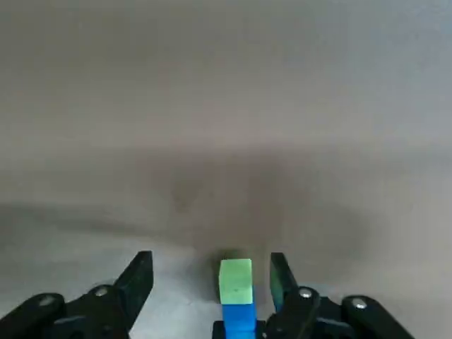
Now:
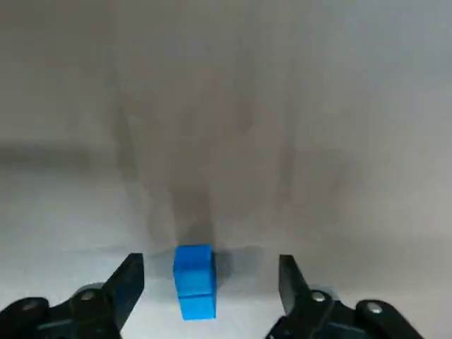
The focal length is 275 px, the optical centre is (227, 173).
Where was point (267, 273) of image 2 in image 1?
hidden
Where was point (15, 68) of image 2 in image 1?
[116, 148]
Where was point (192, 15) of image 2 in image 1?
[242, 109]
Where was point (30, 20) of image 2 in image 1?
[131, 118]
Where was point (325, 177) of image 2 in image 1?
[351, 226]
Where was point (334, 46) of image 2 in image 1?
[348, 124]
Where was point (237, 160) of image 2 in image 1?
[277, 213]
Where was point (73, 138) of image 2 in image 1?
[150, 197]
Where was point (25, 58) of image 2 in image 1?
[124, 142]
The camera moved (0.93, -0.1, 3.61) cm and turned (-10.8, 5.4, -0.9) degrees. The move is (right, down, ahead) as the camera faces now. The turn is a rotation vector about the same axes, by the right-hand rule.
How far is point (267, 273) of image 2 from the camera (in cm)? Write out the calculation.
In image 1: hidden, so can't triangulate
Depth: about 16.5 cm
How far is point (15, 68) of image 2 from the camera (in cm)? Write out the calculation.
In image 1: (116, 148)
Lens distortion: small
Corrected for the turn = (116, 148) rotated by (10.8, -5.4, 0.9) degrees = (80, 90)
Shift in x = 80 - 15 = 65 px
Pixels from centre = 80 - 227 = -147 px
Depth = (focal length * move right - pixels from centre * move ahead) / shift = (275 * 0.93 - (-147) * 3.61) / 65 = (255.75 - (-530.67)) / 65 = 786.42 / 65 = 12.1 cm
